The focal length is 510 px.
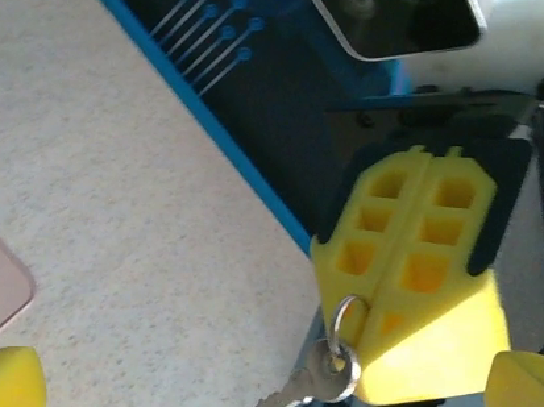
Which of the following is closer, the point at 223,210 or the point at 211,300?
the point at 211,300

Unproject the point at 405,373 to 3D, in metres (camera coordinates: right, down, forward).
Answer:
(0.030, 0.038, 0.118)

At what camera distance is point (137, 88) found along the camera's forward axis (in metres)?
0.623

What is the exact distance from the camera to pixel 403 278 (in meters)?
0.124

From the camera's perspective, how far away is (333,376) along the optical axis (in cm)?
11.8

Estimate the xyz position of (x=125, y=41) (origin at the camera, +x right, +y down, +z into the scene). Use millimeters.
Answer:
(-192, -212, 659)

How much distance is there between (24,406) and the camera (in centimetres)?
8.7

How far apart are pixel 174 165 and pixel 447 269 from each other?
51.0 cm

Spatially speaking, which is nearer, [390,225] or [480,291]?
[480,291]

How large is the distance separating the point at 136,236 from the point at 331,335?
0.402 meters

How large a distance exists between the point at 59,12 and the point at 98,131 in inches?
6.72

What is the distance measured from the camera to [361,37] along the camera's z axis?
0.503 feet

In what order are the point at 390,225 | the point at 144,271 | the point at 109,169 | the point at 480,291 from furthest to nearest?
the point at 109,169 → the point at 144,271 → the point at 390,225 → the point at 480,291

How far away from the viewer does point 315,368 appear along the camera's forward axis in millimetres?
123

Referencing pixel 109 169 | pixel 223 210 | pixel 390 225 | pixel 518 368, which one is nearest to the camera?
pixel 518 368

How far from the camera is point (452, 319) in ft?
0.373

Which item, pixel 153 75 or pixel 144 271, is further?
pixel 153 75

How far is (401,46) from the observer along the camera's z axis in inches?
5.94

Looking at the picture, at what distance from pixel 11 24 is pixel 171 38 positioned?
0.813 ft

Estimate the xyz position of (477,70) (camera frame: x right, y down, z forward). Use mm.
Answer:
(65, -42, 162)

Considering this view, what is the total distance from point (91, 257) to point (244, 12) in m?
0.400

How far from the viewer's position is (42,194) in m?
0.438

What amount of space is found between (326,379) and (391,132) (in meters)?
0.086
